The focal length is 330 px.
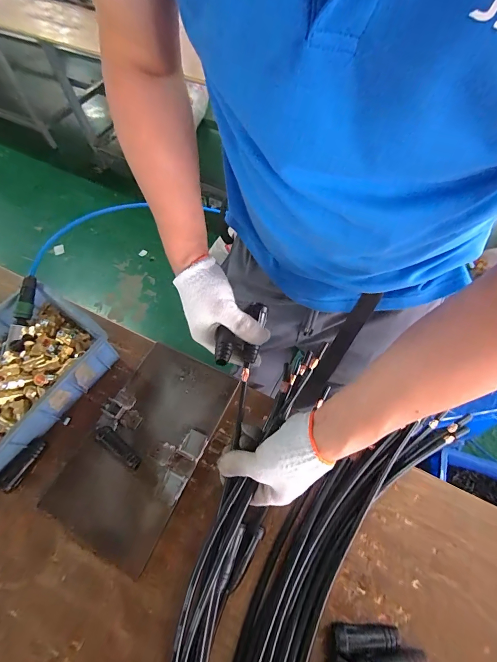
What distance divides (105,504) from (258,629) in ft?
0.849

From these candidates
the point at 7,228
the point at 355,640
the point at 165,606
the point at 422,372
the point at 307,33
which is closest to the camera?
the point at 307,33

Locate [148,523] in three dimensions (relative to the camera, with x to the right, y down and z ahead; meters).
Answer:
(-0.137, 0.266, 0.450)

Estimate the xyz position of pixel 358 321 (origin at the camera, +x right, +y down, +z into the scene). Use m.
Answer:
(0.153, -0.013, 0.456)

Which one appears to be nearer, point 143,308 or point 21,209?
point 143,308

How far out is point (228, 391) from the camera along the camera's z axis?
537 mm

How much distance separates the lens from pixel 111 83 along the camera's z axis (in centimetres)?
36.3

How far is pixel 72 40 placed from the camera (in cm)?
136.9

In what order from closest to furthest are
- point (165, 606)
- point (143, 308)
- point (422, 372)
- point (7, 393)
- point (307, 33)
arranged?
point (307, 33) < point (422, 372) < point (165, 606) < point (7, 393) < point (143, 308)

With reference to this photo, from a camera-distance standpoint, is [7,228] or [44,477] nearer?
[44,477]

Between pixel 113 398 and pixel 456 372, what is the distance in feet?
1.593

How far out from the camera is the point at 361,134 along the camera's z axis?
215mm

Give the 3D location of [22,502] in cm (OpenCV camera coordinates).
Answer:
(-33.7, 25.5, 48.7)

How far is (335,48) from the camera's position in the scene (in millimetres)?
181

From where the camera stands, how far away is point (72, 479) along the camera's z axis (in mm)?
493

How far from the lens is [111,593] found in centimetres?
43.0

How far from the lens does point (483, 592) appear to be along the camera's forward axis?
41.4 cm

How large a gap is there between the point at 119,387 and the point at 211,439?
0.604ft

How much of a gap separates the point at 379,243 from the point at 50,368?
488 mm

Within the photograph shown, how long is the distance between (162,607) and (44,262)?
177.0cm

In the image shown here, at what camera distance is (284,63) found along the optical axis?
0.639 feet

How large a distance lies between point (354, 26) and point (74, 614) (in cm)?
65.1
